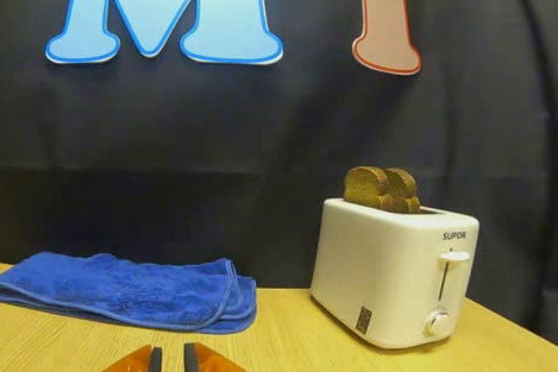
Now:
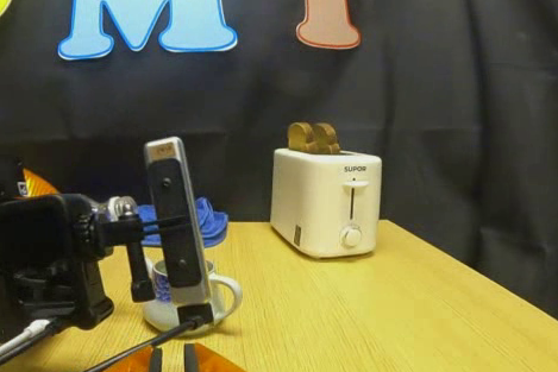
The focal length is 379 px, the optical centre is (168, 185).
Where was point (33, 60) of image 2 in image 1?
[14, 61]
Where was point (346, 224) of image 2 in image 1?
[433, 306]
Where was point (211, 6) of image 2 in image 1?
[250, 6]
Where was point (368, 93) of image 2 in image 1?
[427, 131]
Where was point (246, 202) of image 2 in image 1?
[280, 264]
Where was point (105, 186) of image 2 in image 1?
[91, 231]
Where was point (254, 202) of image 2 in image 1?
[290, 264]
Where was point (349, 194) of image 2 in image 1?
[442, 269]
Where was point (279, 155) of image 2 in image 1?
[331, 207]
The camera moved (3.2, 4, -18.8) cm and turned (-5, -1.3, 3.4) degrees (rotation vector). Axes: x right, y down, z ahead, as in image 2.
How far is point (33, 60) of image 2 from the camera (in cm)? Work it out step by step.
Match in image 1: (14, 61)
Lens distortion: too large to triangulate
Estimated depth ≈ 69.7 cm
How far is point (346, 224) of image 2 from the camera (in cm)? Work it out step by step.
Match in image 1: (433, 306)
Lens distortion: too large to triangulate
Estimated depth ≈ 49.6 cm
